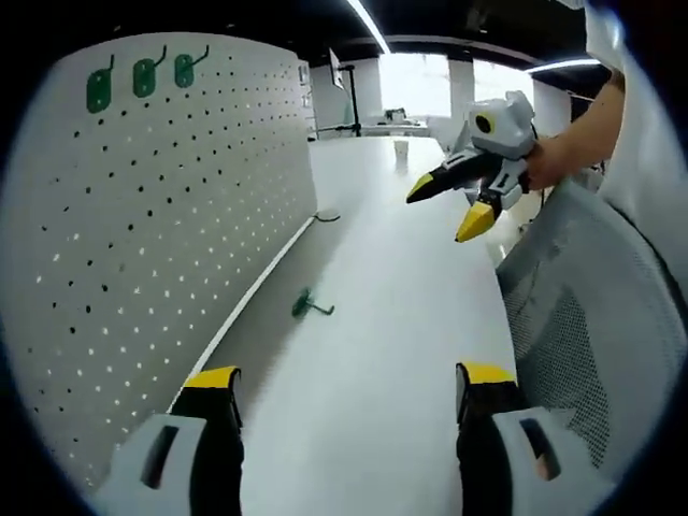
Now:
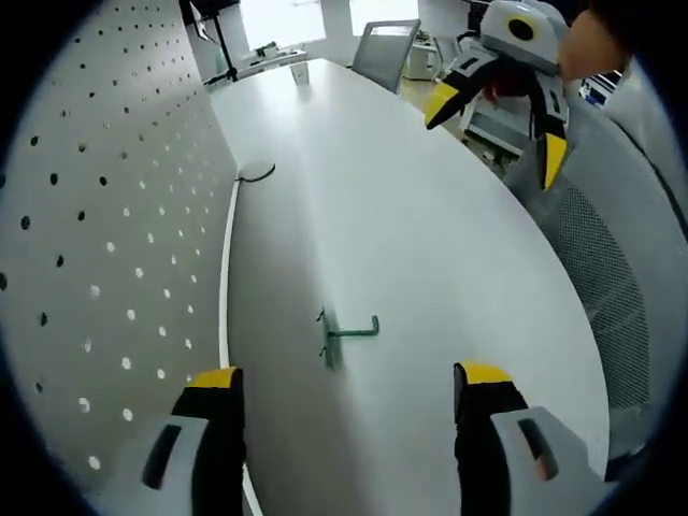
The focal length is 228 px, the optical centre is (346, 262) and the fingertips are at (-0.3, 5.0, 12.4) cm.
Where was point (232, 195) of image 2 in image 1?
[303, 225]
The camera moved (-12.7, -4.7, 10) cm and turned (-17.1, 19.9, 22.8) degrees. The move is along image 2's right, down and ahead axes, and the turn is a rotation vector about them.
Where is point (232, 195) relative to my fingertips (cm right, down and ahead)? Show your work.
In image 1: (303, 225)
Lens distortion: too large to triangulate
Depth by eye ≈ 26.4 cm
Right of the camera ≈ -15.0 cm
Down from the camera ≈ -8.9 cm
From the fingertips = (right, down, depth) − fingertips = (-15.0, -8.9, 26.4) − (-0.3, 5.0, 12.4) = (-14.7, -13.9, 14.0) cm
Is that point where the fingertips would close? no
